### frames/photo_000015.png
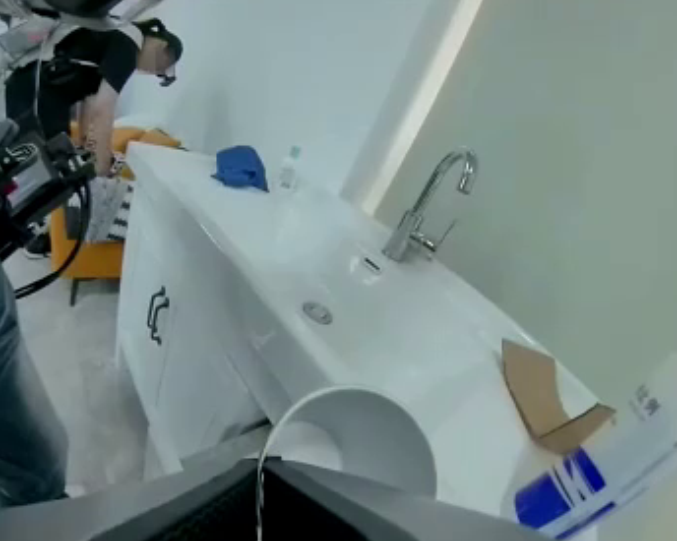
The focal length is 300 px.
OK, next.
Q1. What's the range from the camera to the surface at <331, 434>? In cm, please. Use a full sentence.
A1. From the lens, the surface at <331, 434> is about 12.4 cm away.

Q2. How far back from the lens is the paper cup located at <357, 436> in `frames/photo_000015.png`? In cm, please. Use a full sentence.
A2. The camera depth at the paper cup located at <357, 436> in `frames/photo_000015.png` is 12.4 cm.

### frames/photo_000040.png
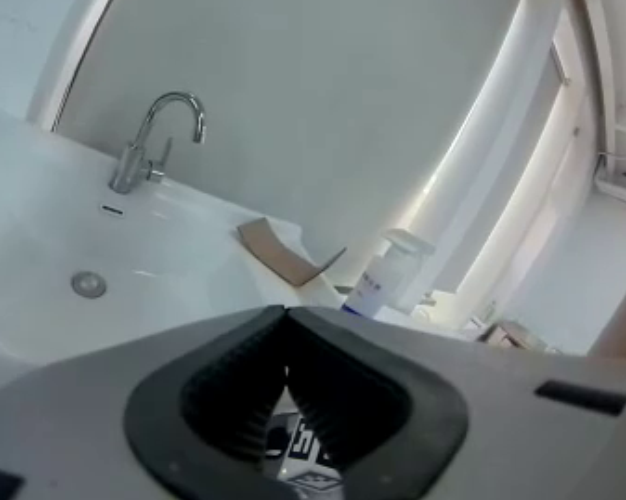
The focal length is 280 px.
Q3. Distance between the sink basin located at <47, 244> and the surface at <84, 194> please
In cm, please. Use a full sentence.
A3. The vector from the sink basin located at <47, 244> to the surface at <84, 194> has a length of 12.6 cm.

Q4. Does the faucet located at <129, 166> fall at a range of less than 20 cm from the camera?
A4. no

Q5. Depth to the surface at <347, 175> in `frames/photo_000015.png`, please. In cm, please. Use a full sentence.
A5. Relative to the camera, the surface at <347, 175> in `frames/photo_000015.png` sits at a depth of 84.0 cm.

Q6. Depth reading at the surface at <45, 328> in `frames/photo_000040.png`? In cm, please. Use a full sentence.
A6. The surface at <45, 328> in `frames/photo_000040.png` has a depth from the camera of 34.8 cm.

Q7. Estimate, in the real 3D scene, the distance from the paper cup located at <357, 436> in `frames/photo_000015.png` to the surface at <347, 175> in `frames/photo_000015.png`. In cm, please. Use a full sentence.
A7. The direct distance between the paper cup located at <357, 436> in `frames/photo_000015.png` and the surface at <347, 175> in `frames/photo_000015.png` works out to 79.4 cm.

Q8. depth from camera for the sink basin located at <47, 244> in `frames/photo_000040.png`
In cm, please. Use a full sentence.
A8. In camera coordinates, the sink basin located at <47, 244> in `frames/photo_000040.png` has a depth of 41.4 cm.

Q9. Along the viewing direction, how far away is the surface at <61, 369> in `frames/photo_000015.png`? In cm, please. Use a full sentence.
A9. The picture puts the surface at <61, 369> in `frames/photo_000015.png` at a depth of 70.4 cm.

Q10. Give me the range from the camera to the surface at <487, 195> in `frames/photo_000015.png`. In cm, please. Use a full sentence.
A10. Judging by eye, the surface at <487, 195> in `frames/photo_000015.png` is 78.1 cm from the camera.

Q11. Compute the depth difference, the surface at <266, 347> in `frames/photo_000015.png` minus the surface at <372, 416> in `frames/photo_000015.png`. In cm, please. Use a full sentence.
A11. Measured from the camera, the surface at <266, 347> in `frames/photo_000015.png` sits behind the surface at <372, 416> in `frames/photo_000015.png` by 13.2 cm.

